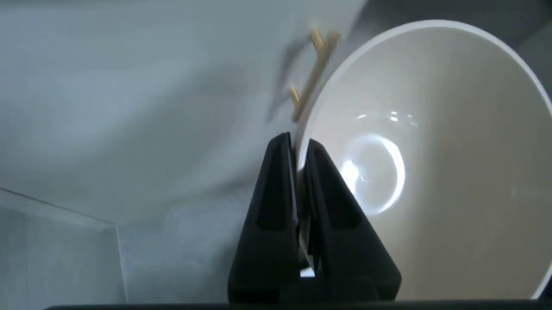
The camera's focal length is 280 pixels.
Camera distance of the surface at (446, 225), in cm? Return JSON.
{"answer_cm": 17.3}
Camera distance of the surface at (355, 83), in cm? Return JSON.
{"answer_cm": 14.7}
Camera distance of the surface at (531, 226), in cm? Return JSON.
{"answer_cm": 14.7}
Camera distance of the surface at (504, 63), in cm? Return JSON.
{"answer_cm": 13.4}
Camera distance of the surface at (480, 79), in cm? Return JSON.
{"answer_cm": 14.5}
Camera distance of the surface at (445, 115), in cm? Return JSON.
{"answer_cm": 16.6}
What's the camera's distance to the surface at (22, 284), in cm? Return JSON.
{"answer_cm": 39.1}
